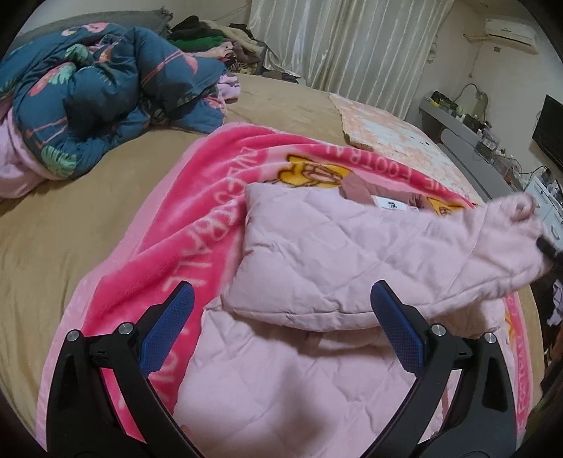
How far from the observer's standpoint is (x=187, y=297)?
102mm

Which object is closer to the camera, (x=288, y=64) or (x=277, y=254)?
(x=277, y=254)

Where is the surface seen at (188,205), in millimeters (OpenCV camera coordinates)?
(-147, -30, 320)

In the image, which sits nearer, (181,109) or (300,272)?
(300,272)

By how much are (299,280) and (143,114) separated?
1.956 feet

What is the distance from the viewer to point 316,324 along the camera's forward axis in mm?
174

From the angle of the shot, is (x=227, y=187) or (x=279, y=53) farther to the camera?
(x=279, y=53)

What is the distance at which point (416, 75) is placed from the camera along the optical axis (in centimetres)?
173.2

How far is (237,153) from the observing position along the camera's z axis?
439 millimetres

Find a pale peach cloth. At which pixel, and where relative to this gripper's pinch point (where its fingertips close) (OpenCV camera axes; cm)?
(387, 127), offset (56.6, -55.2, 84.6)

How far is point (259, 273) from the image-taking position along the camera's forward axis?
0.654 ft

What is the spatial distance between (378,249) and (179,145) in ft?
1.599

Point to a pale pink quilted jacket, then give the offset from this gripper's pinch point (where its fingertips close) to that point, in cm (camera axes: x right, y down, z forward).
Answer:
(316, 246), offset (3.8, -1.1, 9.7)

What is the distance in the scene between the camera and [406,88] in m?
1.899

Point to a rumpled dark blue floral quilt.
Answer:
[92,92]

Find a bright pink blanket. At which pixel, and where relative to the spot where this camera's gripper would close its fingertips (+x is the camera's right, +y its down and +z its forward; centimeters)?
(197, 211), offset (-12.8, -5.5, 18.4)

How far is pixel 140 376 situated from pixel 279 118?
2.528ft

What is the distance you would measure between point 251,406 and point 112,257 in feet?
0.841

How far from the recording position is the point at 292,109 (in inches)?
31.45

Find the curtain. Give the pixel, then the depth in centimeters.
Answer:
[345,42], 165.7 centimeters

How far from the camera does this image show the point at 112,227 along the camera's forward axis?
0.277 metres

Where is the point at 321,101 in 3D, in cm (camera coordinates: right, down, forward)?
(21.7, -67.0, 103.4)
